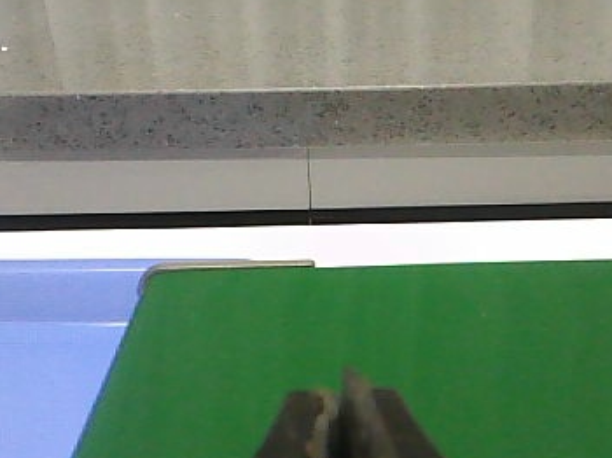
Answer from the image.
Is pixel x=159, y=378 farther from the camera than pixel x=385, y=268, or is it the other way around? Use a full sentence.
Looking at pixel x=159, y=378 and pixel x=385, y=268, the one further back is pixel x=385, y=268.
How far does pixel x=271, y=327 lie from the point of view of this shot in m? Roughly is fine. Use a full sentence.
Measured from the camera, pixel x=271, y=327 is 0.34 metres away.
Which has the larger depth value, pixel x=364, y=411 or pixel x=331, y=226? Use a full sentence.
Of pixel x=364, y=411 and pixel x=331, y=226, the more distant from the viewpoint is pixel x=331, y=226.
